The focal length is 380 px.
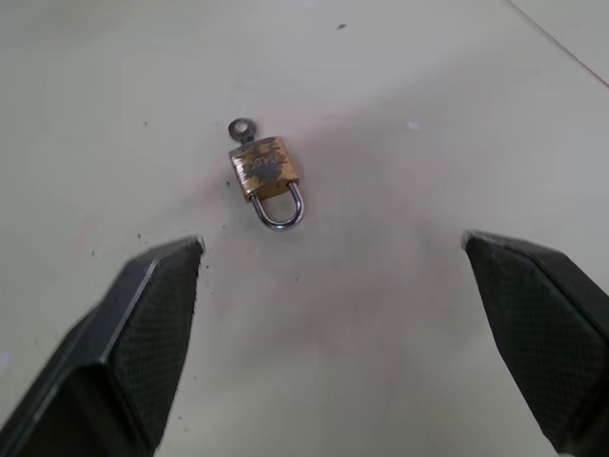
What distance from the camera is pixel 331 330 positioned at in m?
0.126

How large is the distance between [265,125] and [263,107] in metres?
0.011

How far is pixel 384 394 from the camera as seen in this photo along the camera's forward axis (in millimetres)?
110

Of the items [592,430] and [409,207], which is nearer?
[592,430]

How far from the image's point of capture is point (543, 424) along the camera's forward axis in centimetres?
7.0

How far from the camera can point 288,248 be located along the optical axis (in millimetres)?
141

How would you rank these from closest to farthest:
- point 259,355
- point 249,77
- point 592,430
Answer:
point 592,430 < point 259,355 < point 249,77

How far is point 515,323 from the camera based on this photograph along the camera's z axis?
79 millimetres

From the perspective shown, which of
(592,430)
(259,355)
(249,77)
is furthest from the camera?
(249,77)

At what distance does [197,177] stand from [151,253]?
0.083 metres

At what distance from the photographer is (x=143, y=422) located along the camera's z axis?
2.48 inches

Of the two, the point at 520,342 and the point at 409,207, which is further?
the point at 409,207

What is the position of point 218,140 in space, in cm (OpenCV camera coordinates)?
(-3.6, -3.9, 16.5)

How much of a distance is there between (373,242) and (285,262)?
0.033m

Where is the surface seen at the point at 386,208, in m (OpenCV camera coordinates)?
(0.034, -0.008, 0.147)

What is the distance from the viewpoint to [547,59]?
0.599 ft

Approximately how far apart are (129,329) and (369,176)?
0.115 metres

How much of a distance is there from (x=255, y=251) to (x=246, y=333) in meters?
0.031

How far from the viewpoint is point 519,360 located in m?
0.078

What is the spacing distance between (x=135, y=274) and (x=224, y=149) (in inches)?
4.04

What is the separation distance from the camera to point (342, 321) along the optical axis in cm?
12.8

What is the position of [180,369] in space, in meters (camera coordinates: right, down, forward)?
(-0.026, 0.030, 0.080)
